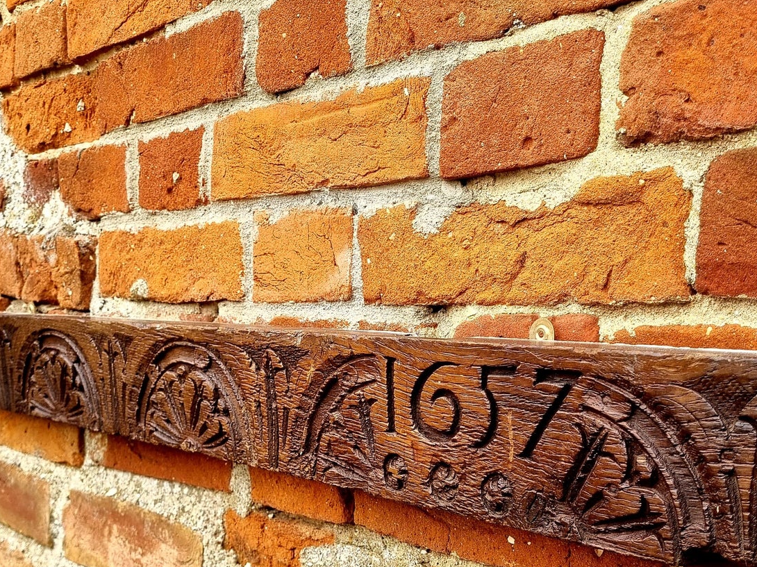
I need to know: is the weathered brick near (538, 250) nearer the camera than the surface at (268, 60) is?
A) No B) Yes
B
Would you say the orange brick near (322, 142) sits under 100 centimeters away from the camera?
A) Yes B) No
A
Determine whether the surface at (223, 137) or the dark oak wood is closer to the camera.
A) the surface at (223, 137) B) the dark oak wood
B
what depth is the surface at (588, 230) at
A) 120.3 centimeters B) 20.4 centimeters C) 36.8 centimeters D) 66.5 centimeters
D
